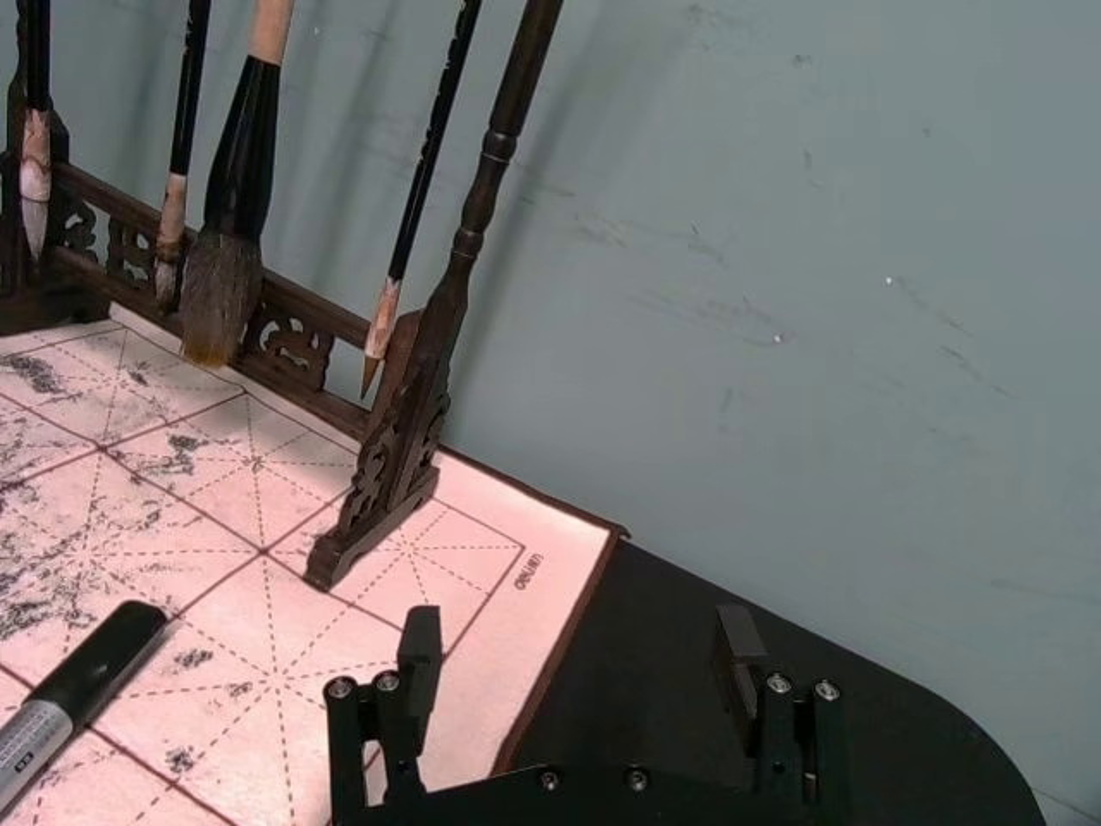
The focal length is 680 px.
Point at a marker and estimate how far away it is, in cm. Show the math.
Location: (105, 661)
Edge pixels: (46, 678), (90, 720)
Size in the image = √((90 − 46)² + (720 − 678)²) = 61 px
True size ≈ 1.9 cm
Depth = focal length × true size ÷ size in the image = 680 × 1.9 ÷ 61 = 21.2 cm
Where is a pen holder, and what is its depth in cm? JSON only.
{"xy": [296, 326], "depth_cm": 33.5}
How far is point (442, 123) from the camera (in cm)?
26.1
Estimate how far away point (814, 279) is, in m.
0.361
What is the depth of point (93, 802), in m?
0.207
